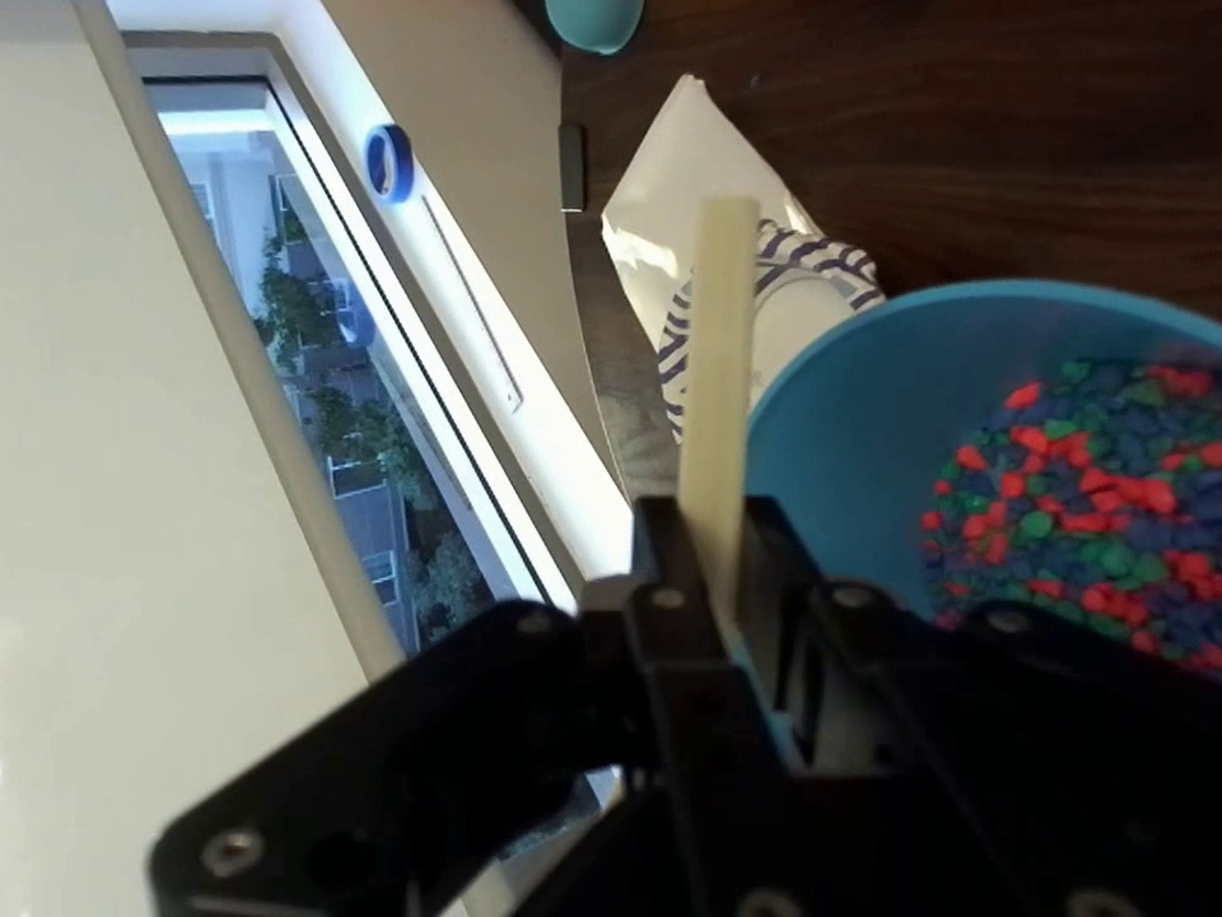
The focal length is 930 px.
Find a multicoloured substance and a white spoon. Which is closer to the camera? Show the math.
Multicoloured substance: pixel (1127, 511), depth ~ 22.3 cm
White spoon: pixel (722, 344), depth ~ 15.9 cm
Comparison: 15.9 < 22.3
Closer to the camera: white spoon
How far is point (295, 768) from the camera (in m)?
0.09
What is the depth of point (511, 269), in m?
1.06
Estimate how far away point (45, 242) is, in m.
0.96
